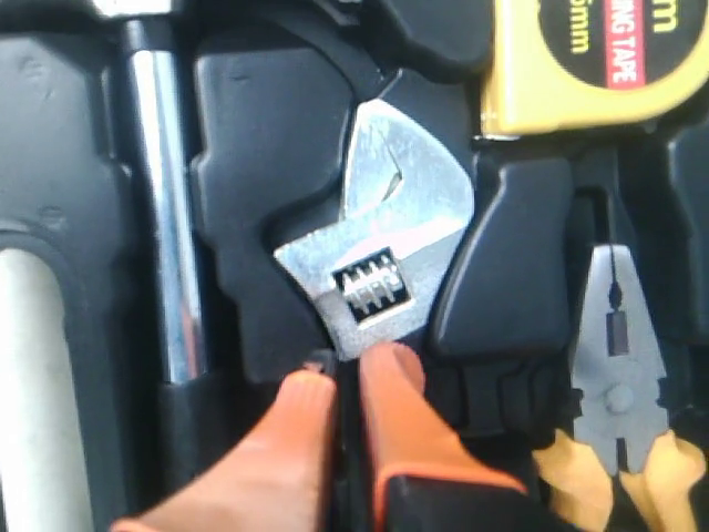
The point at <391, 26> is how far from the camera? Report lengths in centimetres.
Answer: 12.6 cm
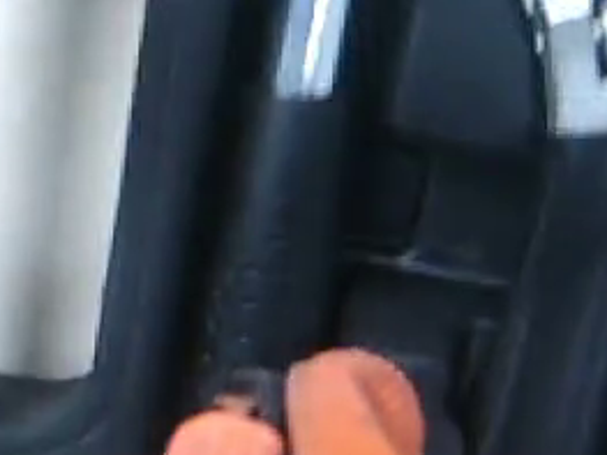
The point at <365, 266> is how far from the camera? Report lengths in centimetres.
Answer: 18.2 cm
